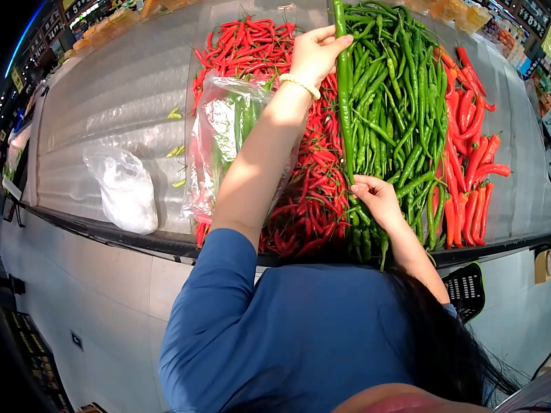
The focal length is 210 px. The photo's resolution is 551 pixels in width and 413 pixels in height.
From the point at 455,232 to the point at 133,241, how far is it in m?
1.039

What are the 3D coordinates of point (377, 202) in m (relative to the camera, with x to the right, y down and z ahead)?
(0.177, -0.006, 0.342)

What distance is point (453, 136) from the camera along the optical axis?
1.357 feet

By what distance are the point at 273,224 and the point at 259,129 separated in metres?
0.239

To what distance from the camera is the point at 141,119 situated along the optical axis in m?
0.545

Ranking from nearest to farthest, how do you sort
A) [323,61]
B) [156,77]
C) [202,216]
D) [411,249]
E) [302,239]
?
[323,61]
[411,249]
[202,216]
[302,239]
[156,77]

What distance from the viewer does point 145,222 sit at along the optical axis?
0.502 m

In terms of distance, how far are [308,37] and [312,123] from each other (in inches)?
10.10

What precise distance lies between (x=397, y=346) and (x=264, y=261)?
46.1cm

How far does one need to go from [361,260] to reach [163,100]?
70.2 centimetres

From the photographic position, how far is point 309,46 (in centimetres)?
21.6

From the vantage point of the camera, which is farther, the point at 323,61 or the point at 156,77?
the point at 156,77

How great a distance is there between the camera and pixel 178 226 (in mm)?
573

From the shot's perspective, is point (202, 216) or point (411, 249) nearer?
point (411, 249)

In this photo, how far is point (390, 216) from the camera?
13.01 inches

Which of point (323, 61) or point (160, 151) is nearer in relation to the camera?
point (323, 61)

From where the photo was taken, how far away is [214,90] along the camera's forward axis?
0.317 m

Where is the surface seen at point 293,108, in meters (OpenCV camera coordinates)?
(0.020, -0.125, 0.249)

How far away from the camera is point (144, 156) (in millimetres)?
554

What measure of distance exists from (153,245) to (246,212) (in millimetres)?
500

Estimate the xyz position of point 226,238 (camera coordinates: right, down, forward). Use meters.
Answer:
(-0.063, 0.041, 0.262)

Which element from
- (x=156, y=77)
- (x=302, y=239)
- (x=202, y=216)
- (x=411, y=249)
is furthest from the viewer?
(x=156, y=77)

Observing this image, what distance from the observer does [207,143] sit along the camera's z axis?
14.48 inches
